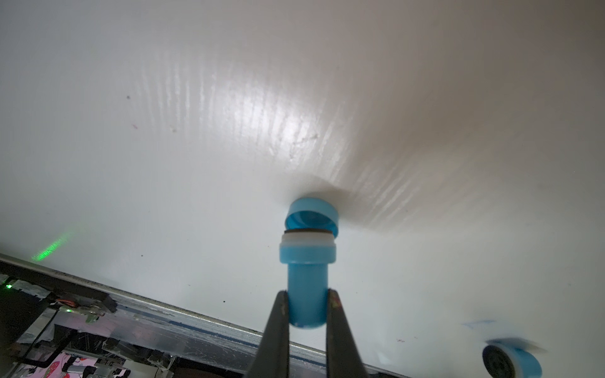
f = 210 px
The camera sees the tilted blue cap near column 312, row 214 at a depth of 9.2 cm.
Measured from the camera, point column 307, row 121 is 7.3 cm away.
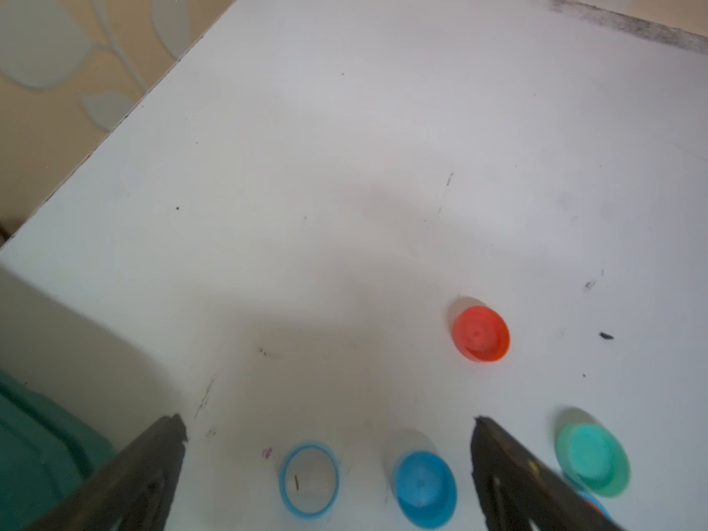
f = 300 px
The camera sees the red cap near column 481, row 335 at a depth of 16.4 cm.
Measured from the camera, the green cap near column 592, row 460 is 14.9 cm away.
